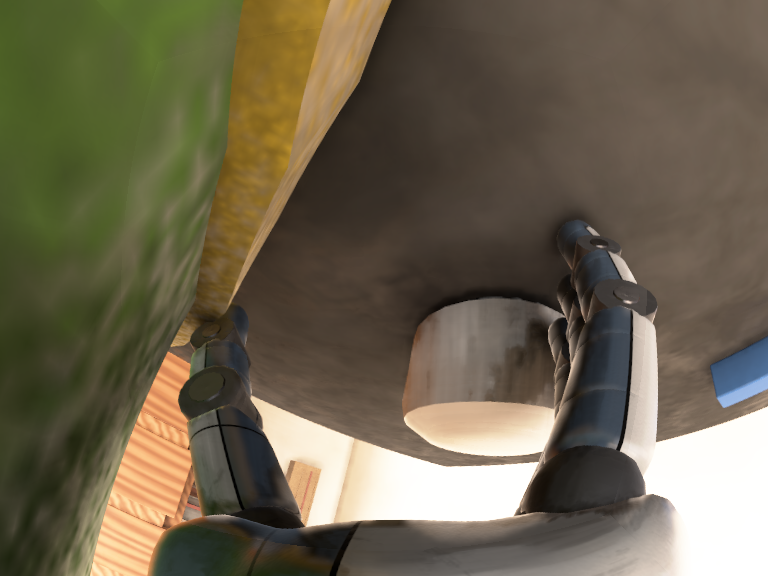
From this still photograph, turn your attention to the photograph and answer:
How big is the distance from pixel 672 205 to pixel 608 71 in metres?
0.064

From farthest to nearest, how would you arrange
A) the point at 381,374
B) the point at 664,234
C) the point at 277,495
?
the point at 381,374 > the point at 664,234 > the point at 277,495

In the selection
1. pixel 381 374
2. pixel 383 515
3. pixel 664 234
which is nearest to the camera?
pixel 664 234

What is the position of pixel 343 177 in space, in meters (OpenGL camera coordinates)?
(-0.016, 0.044, -0.128)

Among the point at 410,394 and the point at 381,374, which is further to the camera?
the point at 381,374

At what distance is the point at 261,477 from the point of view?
0.207 feet

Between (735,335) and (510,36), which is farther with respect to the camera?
(735,335)

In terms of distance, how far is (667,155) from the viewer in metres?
0.083

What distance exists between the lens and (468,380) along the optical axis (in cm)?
14.0

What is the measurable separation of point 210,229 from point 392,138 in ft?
0.231

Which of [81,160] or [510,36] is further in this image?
[510,36]

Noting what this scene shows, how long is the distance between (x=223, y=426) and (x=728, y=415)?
0.543 metres

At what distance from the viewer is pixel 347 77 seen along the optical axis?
68 mm

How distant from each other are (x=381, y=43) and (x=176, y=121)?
7.7 centimetres

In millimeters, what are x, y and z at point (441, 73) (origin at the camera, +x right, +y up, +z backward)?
(18, 66, -88)

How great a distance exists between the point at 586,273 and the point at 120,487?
123.1 cm

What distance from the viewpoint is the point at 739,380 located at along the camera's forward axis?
142 mm

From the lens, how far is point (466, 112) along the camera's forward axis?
9.6 cm

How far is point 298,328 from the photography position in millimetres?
244

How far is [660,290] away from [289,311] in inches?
9.07

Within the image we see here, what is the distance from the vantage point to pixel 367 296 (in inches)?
7.53

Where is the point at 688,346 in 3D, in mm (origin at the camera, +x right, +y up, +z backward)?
(213, -41, -162)

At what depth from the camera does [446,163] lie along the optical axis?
114mm
